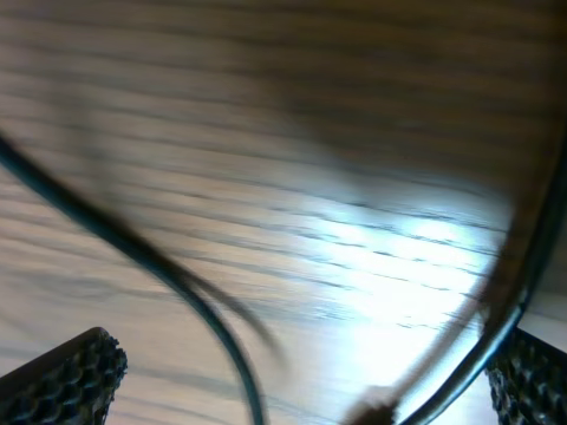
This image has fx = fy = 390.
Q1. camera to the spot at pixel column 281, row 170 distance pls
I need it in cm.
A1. about 8.4 cm

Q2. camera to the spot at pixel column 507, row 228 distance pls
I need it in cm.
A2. about 7.9 cm

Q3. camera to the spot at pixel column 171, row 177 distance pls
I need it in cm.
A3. about 9.2 cm

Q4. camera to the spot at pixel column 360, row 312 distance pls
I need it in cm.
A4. about 10.1 cm

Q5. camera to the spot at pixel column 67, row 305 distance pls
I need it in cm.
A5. about 13.2 cm

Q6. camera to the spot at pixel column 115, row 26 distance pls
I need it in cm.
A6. about 7.5 cm

